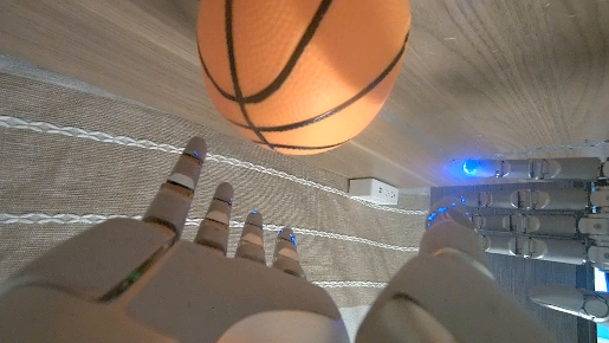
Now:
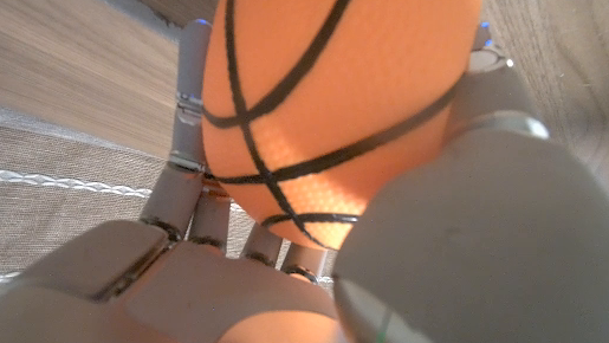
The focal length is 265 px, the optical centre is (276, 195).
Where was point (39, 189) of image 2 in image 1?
[44, 137]
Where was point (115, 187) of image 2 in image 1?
[117, 137]
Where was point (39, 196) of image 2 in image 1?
[45, 143]
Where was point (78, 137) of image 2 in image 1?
[78, 86]
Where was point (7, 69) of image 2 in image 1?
[5, 7]
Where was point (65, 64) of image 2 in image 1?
[62, 1]
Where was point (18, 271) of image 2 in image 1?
[31, 212]
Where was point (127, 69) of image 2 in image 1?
[123, 5]
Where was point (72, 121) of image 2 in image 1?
[72, 68]
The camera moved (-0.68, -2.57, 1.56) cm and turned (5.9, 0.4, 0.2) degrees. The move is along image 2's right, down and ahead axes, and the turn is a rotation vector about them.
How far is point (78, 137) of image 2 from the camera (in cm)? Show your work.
Match in image 1: (78, 86)
Lens distortion: small, but non-square pixels can throw off triangulation
Depth by eye ≈ 34.1 cm
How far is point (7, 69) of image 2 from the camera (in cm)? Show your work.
Match in image 1: (5, 7)
Lens distortion: small, but non-square pixels can throw off triangulation
Depth by eye ≈ 22.8 cm
